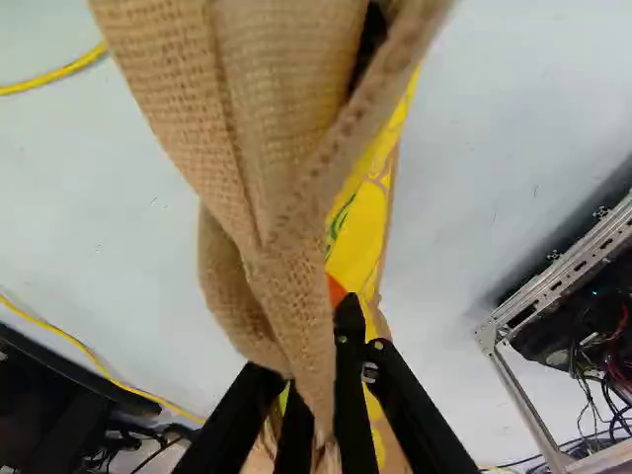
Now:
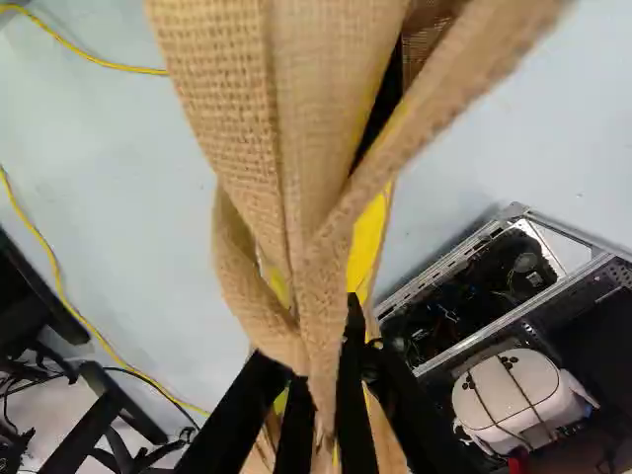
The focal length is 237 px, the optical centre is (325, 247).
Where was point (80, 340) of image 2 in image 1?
[152, 412]
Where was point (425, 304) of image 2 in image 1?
[593, 294]
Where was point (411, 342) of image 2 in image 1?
[577, 351]
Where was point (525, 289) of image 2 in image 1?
out of view
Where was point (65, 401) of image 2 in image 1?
[165, 457]
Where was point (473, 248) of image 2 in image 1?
out of view
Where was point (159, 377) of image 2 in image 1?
hidden
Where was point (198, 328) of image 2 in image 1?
hidden
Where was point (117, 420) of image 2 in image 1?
hidden
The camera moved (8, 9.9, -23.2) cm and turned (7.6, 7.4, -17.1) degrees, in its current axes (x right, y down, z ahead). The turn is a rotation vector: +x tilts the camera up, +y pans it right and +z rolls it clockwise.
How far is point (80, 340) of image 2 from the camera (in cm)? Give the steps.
In image 1: (152, 412)
Lens distortion: too large to triangulate
Depth ≈ 87.3 cm
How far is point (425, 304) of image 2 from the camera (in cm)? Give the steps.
In image 1: (593, 294)
Lens distortion: too large to triangulate
Depth ≈ 65.8 cm
